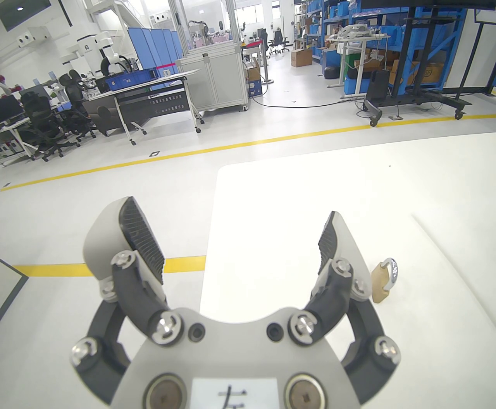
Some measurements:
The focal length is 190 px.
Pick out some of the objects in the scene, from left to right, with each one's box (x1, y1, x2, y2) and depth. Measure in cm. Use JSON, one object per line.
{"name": "blue plastic bin", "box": [105, 68, 159, 91], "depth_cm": 216.4}
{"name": "cardboard box", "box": [246, 60, 261, 82], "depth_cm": 317.8}
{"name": "blue plastic bin", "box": [248, 80, 262, 96], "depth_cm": 332.4}
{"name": "black office chair", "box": [269, 29, 289, 57], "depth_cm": 570.6}
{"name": "cardboard box", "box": [291, 49, 312, 67], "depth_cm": 490.5}
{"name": "blue plastic bin", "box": [329, 6, 338, 18], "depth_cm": 356.8}
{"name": "blue plastic bin", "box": [344, 75, 370, 95], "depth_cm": 249.4}
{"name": "black rolling stand", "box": [363, 7, 472, 126], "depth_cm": 197.0}
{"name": "brass padlock", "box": [371, 258, 398, 303], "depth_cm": 22.4}

